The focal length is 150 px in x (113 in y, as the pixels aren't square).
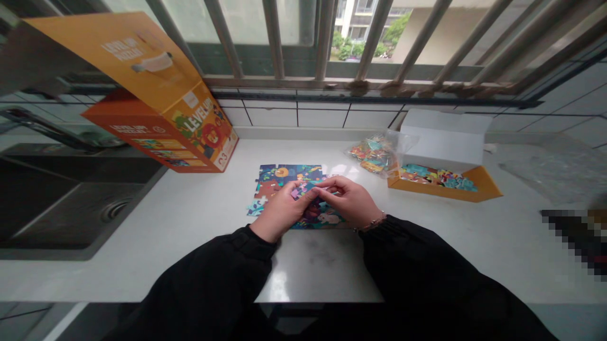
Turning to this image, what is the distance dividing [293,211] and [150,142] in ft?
1.113

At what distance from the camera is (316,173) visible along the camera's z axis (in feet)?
1.429

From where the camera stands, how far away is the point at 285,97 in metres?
0.407

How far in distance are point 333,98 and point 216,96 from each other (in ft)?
1.013

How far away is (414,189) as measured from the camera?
1.283 ft

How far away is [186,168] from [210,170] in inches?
2.25

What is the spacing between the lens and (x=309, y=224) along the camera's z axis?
0.336 metres

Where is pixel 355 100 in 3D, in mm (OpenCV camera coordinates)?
(129, -259, 414)

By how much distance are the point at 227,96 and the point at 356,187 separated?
444 millimetres

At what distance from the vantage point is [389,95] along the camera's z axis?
1.328ft

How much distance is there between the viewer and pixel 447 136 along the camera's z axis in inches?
16.65

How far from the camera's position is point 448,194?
38.6 cm

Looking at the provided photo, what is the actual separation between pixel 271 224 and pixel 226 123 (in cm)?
40.5

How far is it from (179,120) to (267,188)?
255mm

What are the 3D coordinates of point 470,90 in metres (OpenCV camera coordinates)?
(0.411, -0.275, 0.386)

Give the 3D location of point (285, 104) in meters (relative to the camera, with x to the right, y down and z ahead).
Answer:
(-0.065, -0.249, 0.427)

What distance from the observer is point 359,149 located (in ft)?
1.557

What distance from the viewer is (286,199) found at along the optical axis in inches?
11.33
